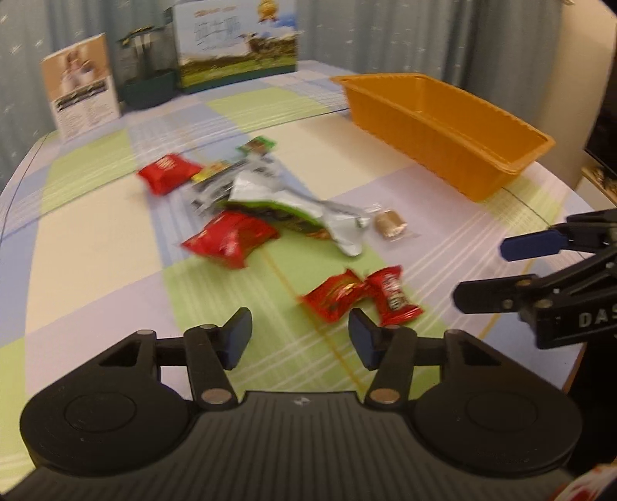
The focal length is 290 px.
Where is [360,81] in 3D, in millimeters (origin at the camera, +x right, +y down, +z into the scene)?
(86, -235, 362)

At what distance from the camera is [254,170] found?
0.849 feet

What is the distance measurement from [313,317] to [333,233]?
0.06 metres

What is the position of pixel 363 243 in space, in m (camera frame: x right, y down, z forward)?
(0.049, -0.001, 0.224)

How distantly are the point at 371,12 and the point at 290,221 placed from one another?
1084 mm

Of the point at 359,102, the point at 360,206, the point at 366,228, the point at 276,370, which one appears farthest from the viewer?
the point at 359,102

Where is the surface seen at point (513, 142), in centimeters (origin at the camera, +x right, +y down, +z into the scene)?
(31.2, -14.9, 32.0)

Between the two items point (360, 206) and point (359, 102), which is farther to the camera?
point (359, 102)

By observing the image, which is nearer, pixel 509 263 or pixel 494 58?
pixel 509 263

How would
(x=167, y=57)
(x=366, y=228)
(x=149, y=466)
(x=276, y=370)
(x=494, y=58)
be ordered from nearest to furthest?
(x=149, y=466) < (x=276, y=370) < (x=366, y=228) < (x=167, y=57) < (x=494, y=58)

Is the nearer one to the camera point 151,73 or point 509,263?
point 509,263

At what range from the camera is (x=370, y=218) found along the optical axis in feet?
0.79

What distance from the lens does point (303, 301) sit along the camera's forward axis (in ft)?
0.61

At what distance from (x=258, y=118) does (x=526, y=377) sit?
42.3cm

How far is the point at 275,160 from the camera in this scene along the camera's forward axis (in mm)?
310

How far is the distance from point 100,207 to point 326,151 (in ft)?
0.87

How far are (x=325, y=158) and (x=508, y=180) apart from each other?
231mm

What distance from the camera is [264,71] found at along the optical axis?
0.56m

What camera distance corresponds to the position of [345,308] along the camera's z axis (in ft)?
0.56

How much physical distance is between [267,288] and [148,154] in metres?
0.27

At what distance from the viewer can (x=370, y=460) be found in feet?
0.13

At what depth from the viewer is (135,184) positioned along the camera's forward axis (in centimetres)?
28.2

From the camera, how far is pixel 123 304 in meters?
0.18
